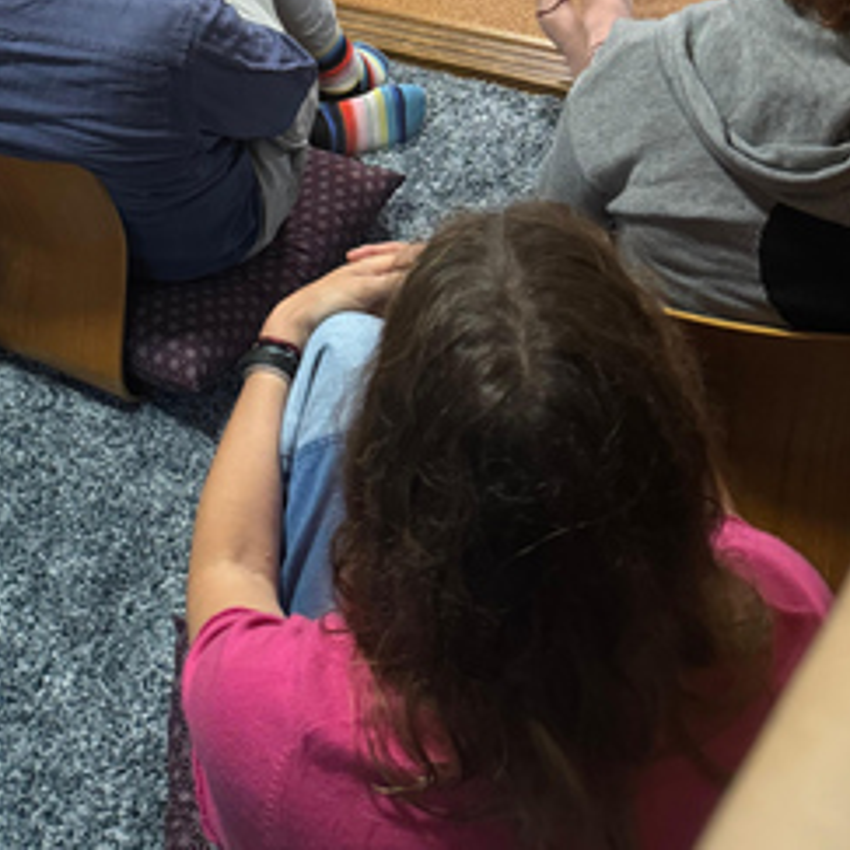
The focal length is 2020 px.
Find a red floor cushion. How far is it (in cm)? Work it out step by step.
Pixel: (257, 285)
Edges: (134, 379), (386, 169)
Size in pixels = √((386 − 134)² + (379 − 169)²) = 328 px
Actual size ≈ 42.8 cm
Distance = focal length × actual size ÷ size in pixels = 2020 × 42.8 ÷ 328 = 263.6 cm
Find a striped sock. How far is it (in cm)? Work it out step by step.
Pixel: (369, 120)
Edges: (309, 138), (425, 103)
Size in pixels = √((425 − 309)² + (138 − 103)²) = 121 px
Actual size ≈ 17.8 cm
Distance = focal length × actual size ÷ size in pixels = 2020 × 17.8 ÷ 121 = 297.2 cm
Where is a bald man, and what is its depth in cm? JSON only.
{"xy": [131, 33], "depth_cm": 234.3}
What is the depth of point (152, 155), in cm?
242.9
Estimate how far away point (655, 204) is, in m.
2.174
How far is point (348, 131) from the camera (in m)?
2.972
